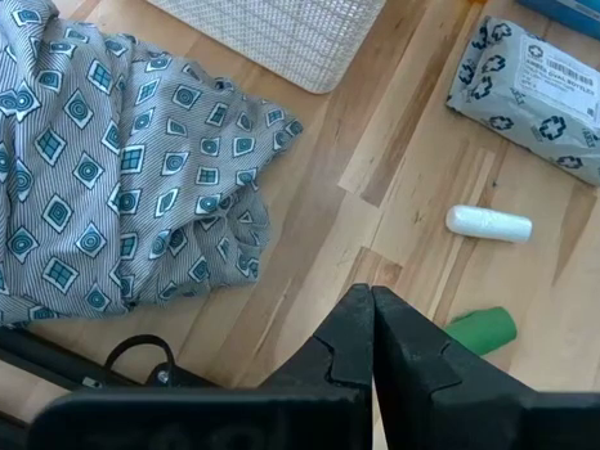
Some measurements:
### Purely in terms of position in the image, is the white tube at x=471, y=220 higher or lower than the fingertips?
In the image, the white tube at x=471, y=220 appears higher than the fingertips.

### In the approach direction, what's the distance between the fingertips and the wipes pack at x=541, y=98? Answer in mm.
About 322 mm.

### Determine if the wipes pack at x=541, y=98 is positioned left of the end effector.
no

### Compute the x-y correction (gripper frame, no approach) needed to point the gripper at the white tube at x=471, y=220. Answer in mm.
Move 113 mm to the right and 63 mm down.

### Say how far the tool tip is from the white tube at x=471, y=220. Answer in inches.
Around 11.7 in, I'd say.

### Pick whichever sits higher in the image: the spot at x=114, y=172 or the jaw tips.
The spot at x=114, y=172 is higher in the image.

